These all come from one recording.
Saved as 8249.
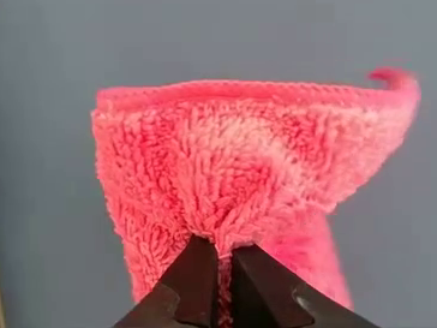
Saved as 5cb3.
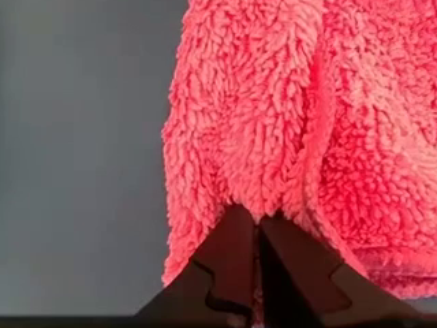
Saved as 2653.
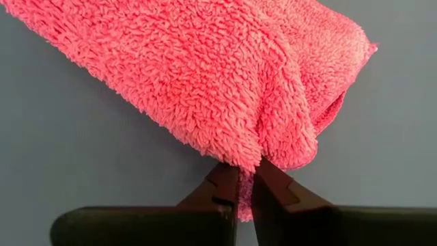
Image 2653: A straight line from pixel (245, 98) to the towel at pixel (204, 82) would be 1.9cm long.
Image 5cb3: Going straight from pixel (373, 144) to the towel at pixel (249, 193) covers 3.3cm.
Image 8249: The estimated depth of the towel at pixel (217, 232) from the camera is 9.8cm.
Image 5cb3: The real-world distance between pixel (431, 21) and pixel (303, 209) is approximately 6.4cm.
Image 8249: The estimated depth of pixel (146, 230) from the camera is 10.7cm.
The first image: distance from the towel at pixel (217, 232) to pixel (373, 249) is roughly 16.3cm
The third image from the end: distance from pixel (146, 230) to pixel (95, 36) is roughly 14.2cm
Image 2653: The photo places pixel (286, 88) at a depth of 9.9cm.
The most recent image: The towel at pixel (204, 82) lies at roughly 9.5cm from the camera.
